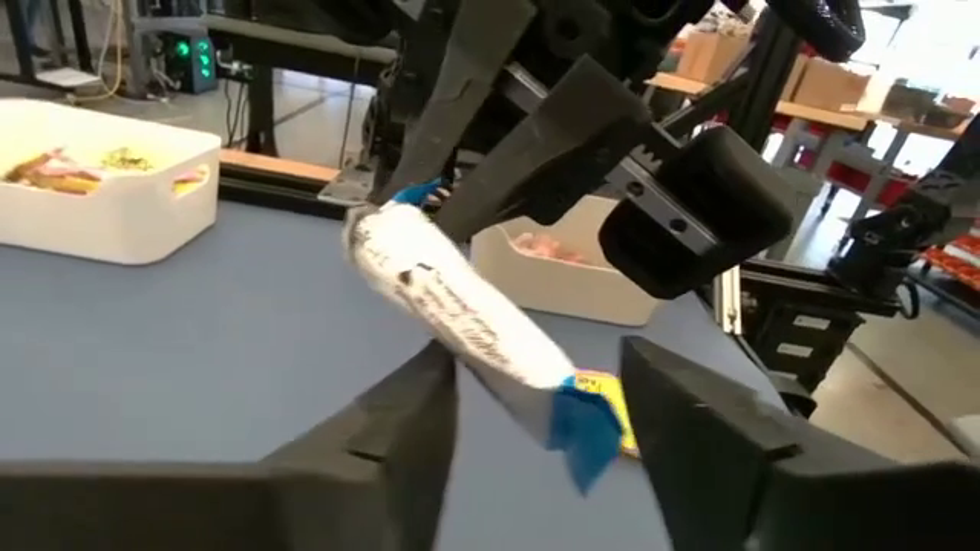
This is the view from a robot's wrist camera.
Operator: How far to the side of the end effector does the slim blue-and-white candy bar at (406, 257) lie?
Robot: Lining my fingers up with the slim blue-and-white candy bar at (406, 257) takes a sideways move of 27 millimeters left.
